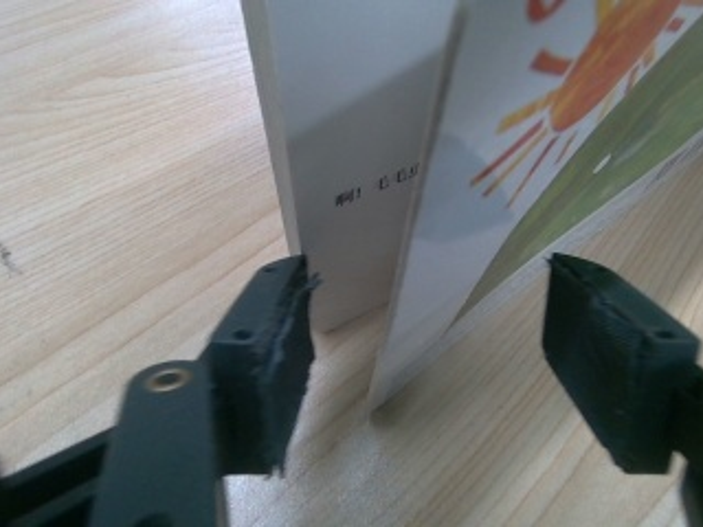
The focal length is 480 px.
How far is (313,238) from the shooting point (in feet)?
0.32

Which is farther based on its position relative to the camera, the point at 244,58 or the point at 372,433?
the point at 244,58

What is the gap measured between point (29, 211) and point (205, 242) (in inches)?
2.45

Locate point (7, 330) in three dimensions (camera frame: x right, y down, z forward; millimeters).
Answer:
(-102, 20, 146)

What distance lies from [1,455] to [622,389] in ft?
0.48

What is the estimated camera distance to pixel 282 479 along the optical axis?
0.12m

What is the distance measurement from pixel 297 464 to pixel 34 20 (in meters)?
0.23

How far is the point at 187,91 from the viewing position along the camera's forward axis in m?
0.20

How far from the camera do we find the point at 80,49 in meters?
0.21

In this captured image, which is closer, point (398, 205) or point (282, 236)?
point (398, 205)

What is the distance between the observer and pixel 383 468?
0.416ft

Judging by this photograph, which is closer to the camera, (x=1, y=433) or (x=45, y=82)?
(x=1, y=433)

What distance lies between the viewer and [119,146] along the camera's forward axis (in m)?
0.18

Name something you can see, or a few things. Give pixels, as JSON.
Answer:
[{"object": "book", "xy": [374, 132]}]

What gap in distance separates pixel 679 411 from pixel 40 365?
0.15 metres

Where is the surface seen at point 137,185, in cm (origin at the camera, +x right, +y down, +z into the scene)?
(-7.7, -2.8, 17.5)

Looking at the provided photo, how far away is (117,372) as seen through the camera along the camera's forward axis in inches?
5.51

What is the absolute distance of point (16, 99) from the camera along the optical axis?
7.76 inches
